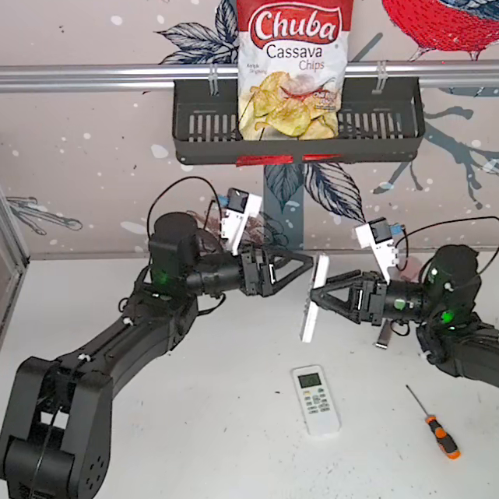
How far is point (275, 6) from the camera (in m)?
0.833
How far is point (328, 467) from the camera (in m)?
0.923
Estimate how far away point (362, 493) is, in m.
0.896
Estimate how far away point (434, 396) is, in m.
1.006
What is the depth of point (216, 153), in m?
0.940
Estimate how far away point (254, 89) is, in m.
0.885
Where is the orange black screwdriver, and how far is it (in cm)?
(446, 444), 93.2 cm
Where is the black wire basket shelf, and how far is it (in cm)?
(383, 121), 96.5 cm
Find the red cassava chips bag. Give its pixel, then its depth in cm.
(293, 33), 84.3 cm
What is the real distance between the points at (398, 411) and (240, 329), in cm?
35.0
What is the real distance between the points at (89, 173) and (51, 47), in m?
0.259
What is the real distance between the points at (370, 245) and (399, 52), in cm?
38.3
